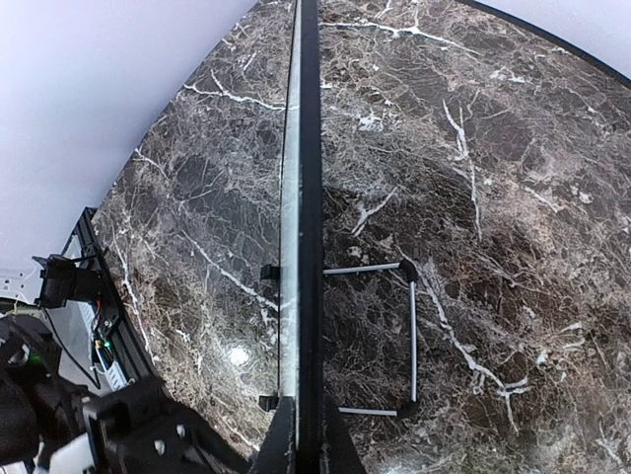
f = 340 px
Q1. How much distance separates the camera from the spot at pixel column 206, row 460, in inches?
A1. 7.0

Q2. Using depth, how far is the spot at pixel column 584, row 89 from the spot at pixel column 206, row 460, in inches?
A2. 20.0

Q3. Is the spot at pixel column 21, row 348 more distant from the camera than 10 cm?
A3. Yes

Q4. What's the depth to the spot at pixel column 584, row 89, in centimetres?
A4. 27.4

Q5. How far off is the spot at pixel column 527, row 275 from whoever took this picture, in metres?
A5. 0.274

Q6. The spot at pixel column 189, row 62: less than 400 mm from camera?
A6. No

